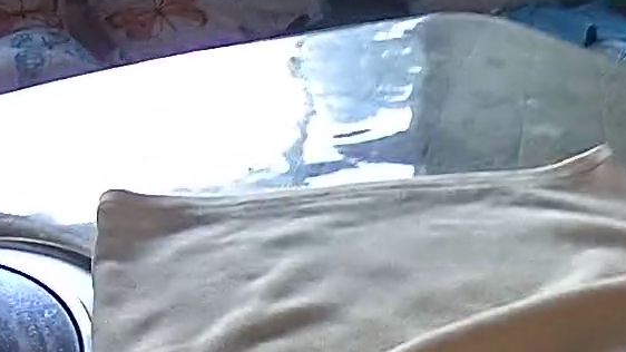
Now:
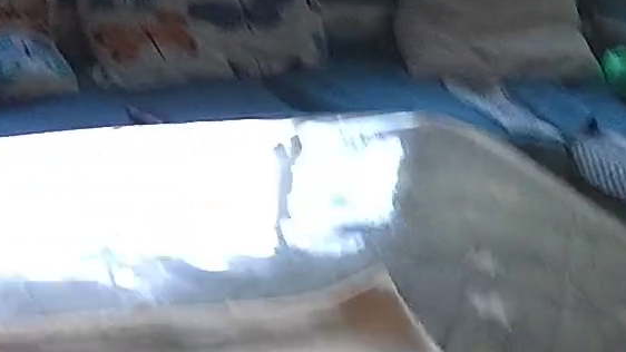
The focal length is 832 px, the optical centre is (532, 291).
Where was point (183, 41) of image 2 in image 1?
[192, 13]
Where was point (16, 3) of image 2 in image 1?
[27, 3]
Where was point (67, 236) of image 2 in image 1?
[173, 124]
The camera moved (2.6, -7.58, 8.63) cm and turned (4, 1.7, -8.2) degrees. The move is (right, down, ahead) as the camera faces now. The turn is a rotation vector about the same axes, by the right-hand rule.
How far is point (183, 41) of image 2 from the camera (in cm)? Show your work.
Match in image 1: (192, 13)
Lens distortion: too large to triangulate
Estimated depth ≈ 161.3 cm
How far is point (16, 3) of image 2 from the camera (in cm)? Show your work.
Match in image 1: (27, 3)
Lens distortion: too large to triangulate
Estimated depth ≈ 136.4 cm
